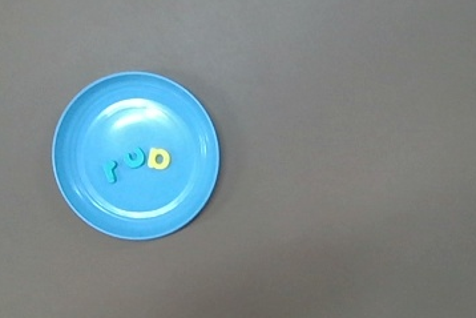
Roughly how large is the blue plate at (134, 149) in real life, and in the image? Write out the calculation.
Physical span ≈ 19.8 cm
Opposite edges: (135, 72), (135, 238)
Apparent span = 238 - 72 = 166 px
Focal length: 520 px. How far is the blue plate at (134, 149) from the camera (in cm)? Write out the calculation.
Distance from the camera = focal length * physical span / apparent span = 520 * 19.8 / 166 = 62.0 cm
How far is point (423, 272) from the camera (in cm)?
63.2
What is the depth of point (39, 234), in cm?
64.7
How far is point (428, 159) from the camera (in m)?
0.617
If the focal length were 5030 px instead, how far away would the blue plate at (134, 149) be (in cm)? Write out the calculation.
Distance from the camera = focal length * physical span / apparent span = 5030 * 19.8 / 166 = 600.0 cm
